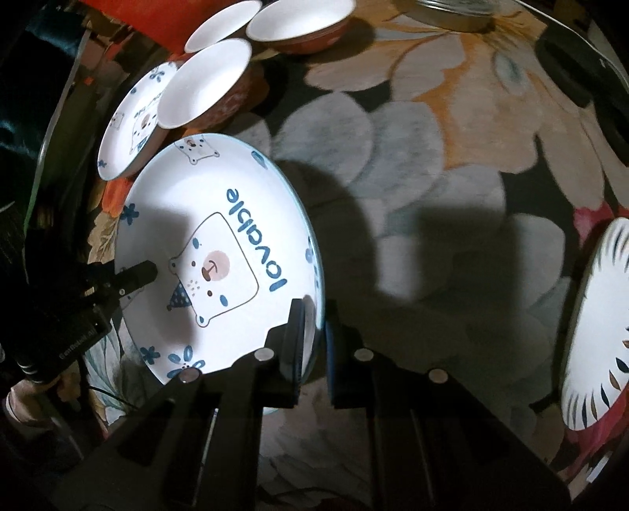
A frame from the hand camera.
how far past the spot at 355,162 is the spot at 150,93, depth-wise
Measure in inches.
Around 3.3in.
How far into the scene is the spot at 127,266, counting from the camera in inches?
Around 6.3in.
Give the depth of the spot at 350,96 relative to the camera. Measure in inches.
Around 6.8in.
